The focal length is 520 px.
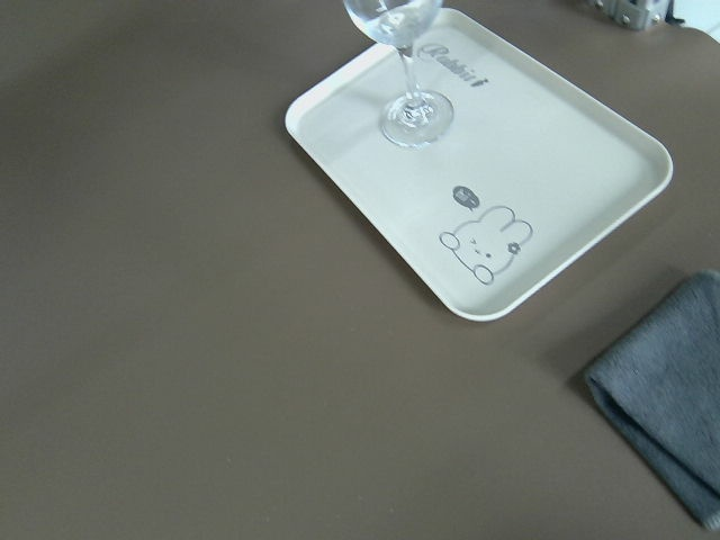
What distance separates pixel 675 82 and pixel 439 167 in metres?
0.22

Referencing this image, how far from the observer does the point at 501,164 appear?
1.511ft

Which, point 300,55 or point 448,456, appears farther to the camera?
point 300,55

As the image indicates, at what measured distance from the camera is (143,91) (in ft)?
2.03

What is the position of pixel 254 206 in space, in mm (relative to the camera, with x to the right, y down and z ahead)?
(-102, -60, 500)

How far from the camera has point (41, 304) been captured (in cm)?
50.1

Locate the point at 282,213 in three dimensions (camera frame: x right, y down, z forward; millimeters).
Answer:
(-74, -52, 489)

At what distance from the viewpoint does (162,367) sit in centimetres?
44.0

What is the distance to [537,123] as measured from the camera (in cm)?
47.3

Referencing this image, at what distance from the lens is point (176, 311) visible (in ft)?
1.52

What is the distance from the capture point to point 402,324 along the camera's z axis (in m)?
0.41

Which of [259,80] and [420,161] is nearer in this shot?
[420,161]

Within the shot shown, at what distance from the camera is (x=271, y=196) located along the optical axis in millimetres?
502

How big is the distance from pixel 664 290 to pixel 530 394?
0.413ft

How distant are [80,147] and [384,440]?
48.4cm

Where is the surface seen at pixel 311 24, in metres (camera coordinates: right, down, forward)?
(-0.059, -0.286, 0.610)

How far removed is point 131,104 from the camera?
61.4 cm

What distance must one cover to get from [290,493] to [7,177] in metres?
0.50

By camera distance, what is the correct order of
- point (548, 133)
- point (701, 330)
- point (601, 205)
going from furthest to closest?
point (548, 133) → point (601, 205) → point (701, 330)

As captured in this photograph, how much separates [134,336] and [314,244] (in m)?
0.18

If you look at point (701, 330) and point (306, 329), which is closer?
point (701, 330)

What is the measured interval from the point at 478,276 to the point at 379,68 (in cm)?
26.7

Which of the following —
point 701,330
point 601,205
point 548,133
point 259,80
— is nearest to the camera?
point 701,330
